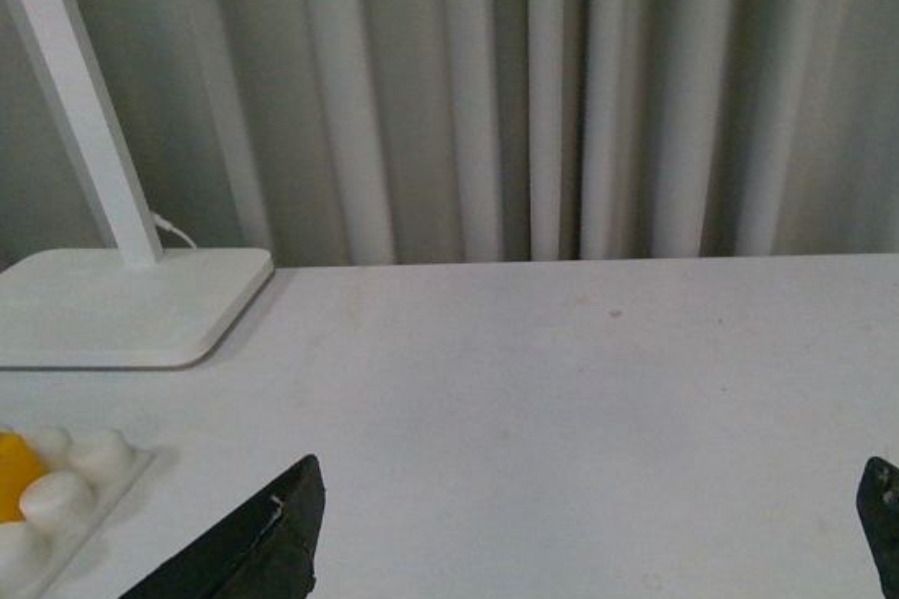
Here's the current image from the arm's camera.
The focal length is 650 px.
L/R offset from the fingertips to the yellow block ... left: 10 inches
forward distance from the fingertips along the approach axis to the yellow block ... 6 inches
